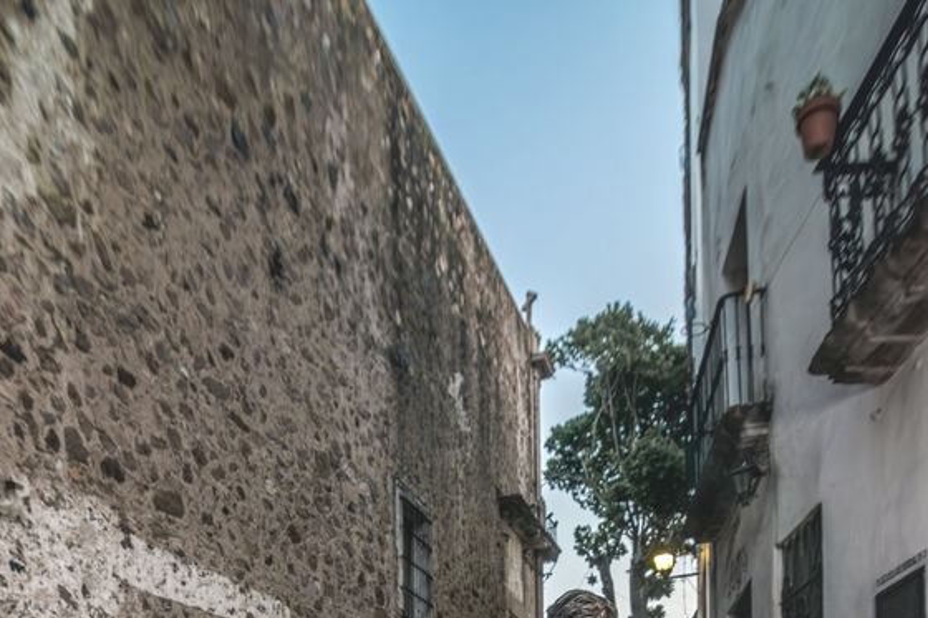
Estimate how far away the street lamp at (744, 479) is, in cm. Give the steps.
Edge pixels: (746, 460), (746, 503)
Actual size: about 34.5 cm
Size in pixels = 503 - 460 = 43 px
Focal length: about 1170 px
Depth = focal length * actual size / size in pixels = 1170 * 34.5 / 43 = 938.7 cm
